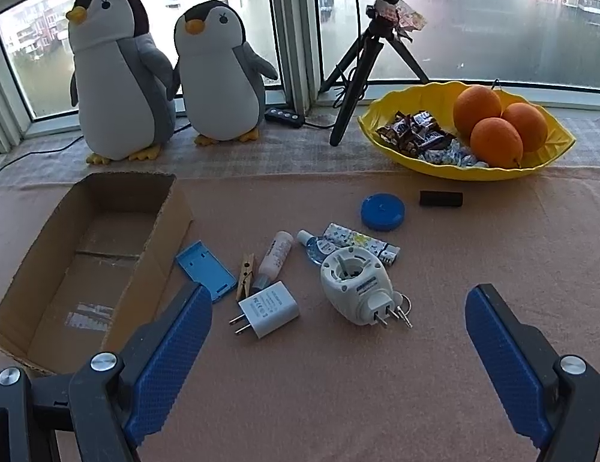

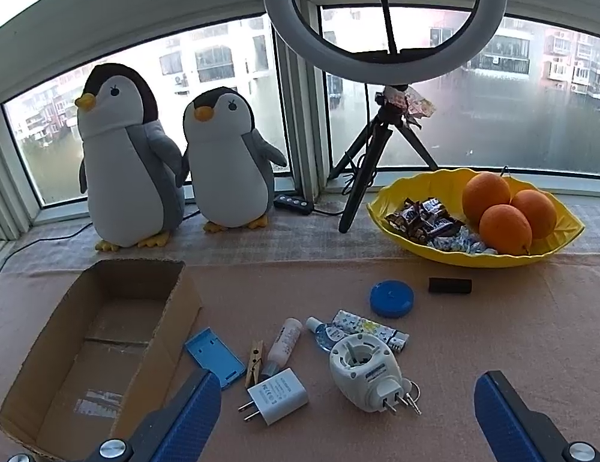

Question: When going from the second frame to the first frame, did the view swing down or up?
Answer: down

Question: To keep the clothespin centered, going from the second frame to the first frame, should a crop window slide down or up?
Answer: up

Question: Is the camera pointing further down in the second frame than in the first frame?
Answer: no

